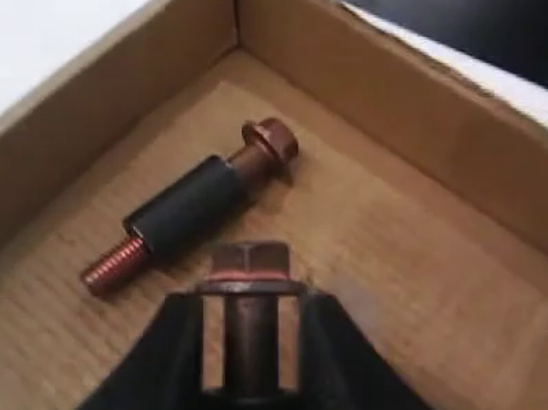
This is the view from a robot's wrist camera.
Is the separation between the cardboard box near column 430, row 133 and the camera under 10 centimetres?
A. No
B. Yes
A

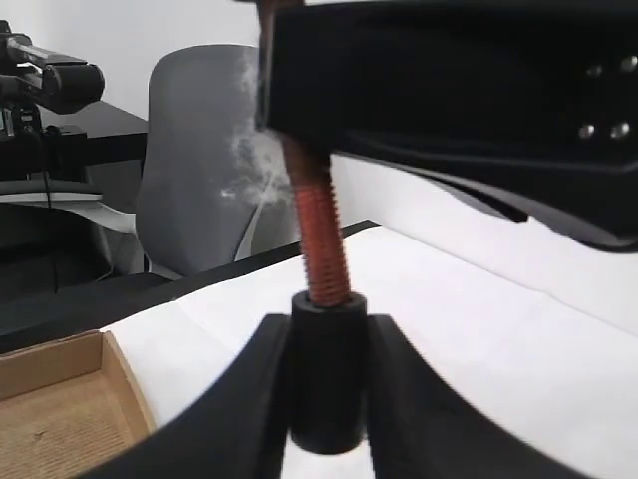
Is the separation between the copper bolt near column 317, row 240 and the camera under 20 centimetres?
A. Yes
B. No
A

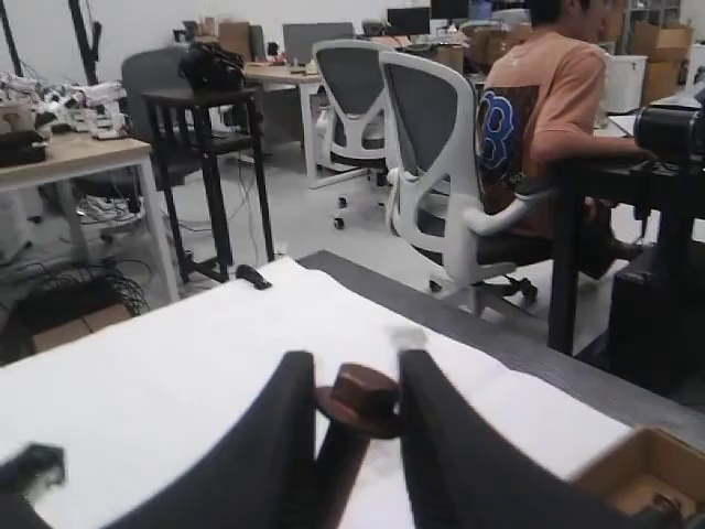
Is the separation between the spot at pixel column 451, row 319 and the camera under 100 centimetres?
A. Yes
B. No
A

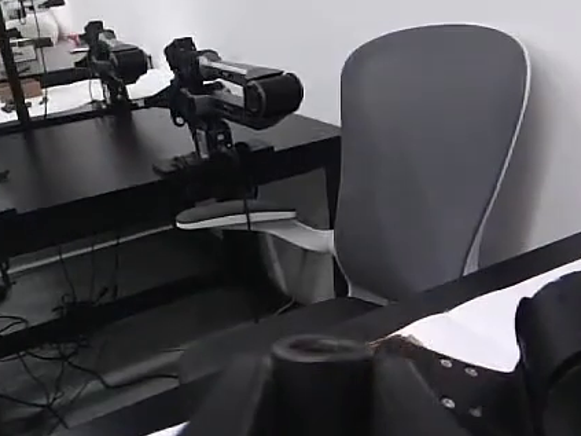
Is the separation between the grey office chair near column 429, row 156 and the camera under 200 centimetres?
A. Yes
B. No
A

